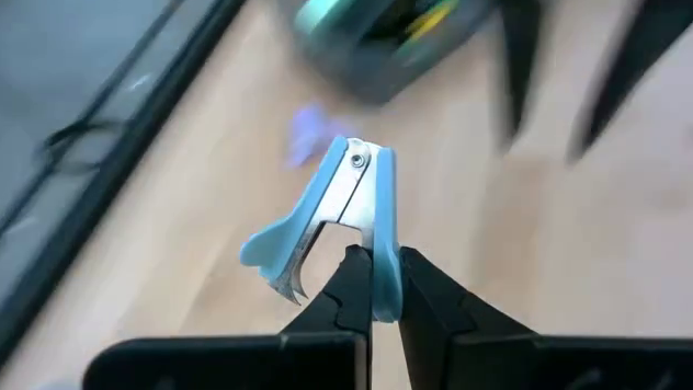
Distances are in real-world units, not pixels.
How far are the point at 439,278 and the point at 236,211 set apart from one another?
0.802ft

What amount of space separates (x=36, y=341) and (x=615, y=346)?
35.7cm

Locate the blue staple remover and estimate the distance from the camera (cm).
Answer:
[329,216], 11.3 cm

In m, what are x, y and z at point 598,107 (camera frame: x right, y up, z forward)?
(0.093, 0.032, 0.129)

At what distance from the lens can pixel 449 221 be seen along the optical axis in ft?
0.92

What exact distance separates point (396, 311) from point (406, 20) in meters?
0.27

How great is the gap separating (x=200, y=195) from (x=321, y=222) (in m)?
0.23

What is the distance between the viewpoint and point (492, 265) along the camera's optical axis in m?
0.26

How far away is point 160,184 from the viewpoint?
316mm

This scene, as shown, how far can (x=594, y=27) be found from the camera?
35.7 centimetres

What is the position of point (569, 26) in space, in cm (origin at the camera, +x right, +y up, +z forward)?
(22.9, 17.3, 36.1)

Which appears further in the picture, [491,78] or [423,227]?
[491,78]

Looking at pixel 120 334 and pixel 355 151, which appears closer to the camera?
pixel 355 151

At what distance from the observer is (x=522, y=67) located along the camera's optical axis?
0.473ft

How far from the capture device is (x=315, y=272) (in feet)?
0.88

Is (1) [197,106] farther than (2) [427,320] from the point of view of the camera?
Yes

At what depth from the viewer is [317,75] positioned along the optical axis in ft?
1.17

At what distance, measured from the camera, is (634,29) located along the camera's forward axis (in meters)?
0.12
